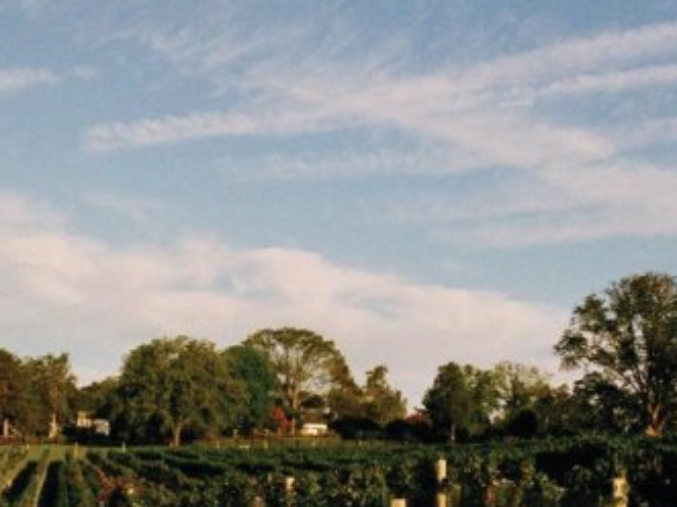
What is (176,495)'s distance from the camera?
1501 inches

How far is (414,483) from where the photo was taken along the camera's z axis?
31.5m

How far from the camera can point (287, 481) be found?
89.7 feet

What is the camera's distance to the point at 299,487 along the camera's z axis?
3011cm

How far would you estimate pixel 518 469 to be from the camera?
35.3 meters

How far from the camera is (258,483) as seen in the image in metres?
31.9

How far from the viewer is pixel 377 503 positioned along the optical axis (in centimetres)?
2253
